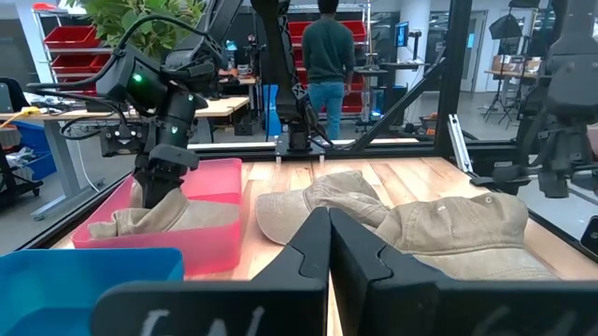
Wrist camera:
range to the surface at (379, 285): 0.058 meters
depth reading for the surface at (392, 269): 0.064 meters
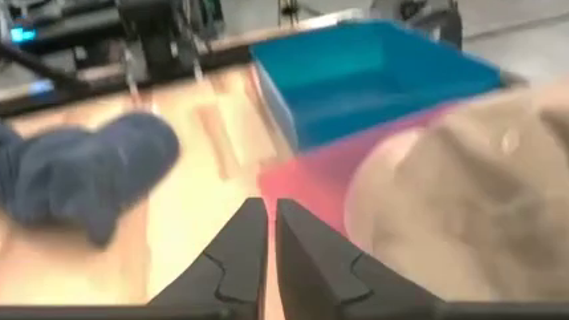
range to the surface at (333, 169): 0.322 meters
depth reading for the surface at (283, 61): 0.580 meters
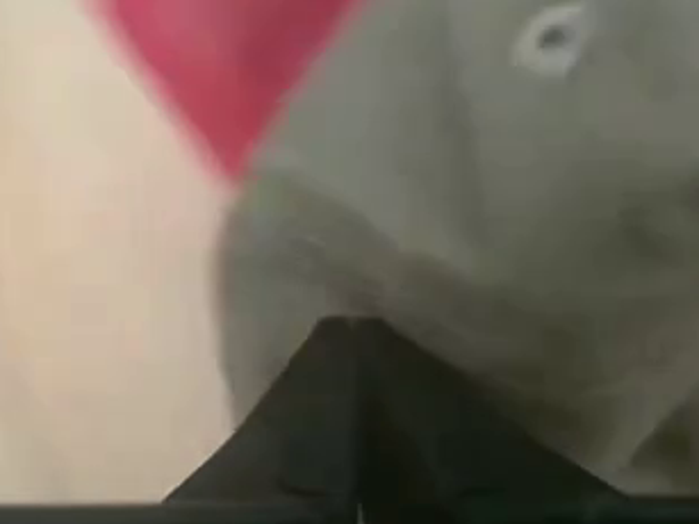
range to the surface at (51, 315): 0.240 meters
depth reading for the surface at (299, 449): 0.067 meters
